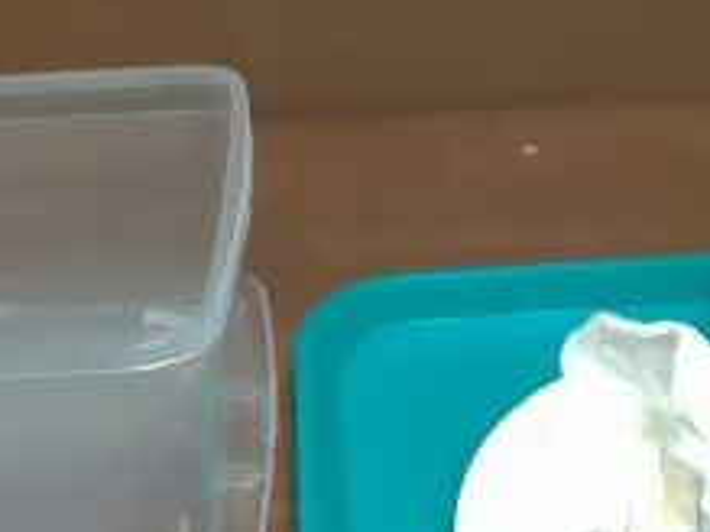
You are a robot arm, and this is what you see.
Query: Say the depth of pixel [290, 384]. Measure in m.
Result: 0.395 m.
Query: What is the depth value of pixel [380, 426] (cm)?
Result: 36.9 cm.
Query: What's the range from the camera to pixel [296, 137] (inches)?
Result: 23.1 in.
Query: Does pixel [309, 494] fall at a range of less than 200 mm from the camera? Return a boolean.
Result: False
